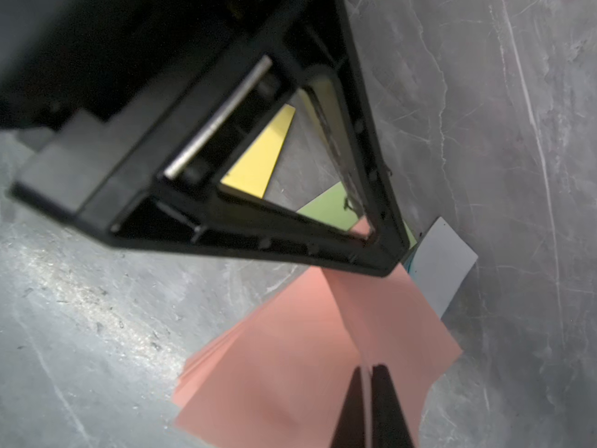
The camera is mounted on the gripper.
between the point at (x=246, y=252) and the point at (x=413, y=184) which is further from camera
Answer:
The point at (x=413, y=184).
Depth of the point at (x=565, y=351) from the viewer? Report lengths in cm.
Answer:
26.4 cm.
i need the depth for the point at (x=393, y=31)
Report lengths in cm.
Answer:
24.4 cm.
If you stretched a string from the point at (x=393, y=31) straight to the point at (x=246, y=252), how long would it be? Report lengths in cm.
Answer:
24.7 cm.
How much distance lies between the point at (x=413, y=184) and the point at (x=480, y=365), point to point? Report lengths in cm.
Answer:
16.2 cm.
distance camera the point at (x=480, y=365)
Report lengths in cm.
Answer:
25.3 cm.
